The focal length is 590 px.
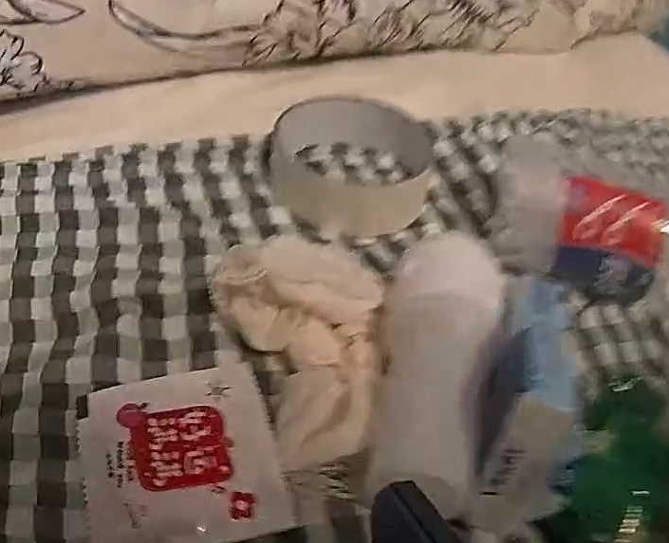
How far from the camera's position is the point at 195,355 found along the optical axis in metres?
0.211

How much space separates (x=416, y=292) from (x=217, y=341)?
0.251 feet

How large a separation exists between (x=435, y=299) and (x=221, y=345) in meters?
0.081

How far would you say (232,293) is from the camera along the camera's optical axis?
8.21 inches

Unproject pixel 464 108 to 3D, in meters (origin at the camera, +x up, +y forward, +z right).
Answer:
(0.110, 0.386, 0.094)

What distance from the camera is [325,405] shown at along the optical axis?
0.627 ft

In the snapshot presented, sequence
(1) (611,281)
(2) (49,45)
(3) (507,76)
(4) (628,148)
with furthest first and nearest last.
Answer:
1. (3) (507,76)
2. (4) (628,148)
3. (2) (49,45)
4. (1) (611,281)

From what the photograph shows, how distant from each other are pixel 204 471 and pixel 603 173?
206 millimetres

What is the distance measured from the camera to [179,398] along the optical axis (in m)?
0.194

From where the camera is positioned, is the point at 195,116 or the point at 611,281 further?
the point at 195,116

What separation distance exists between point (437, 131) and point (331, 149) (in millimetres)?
70

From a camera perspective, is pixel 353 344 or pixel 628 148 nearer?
pixel 353 344

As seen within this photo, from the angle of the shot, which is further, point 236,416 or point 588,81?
point 588,81

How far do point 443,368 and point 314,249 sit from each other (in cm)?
6.2

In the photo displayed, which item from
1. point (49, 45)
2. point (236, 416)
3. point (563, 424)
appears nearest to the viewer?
point (563, 424)

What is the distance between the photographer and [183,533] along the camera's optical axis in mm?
161

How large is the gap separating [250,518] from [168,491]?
0.027 metres

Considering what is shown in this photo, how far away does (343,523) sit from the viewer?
6.98 inches

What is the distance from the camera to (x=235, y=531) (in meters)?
0.164

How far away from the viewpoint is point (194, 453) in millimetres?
178

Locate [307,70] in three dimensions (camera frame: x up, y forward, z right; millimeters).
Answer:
(141, 398, -12)

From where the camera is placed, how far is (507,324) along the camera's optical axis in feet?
0.605

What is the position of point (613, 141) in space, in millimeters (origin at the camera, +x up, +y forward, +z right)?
(88, 362, 197)
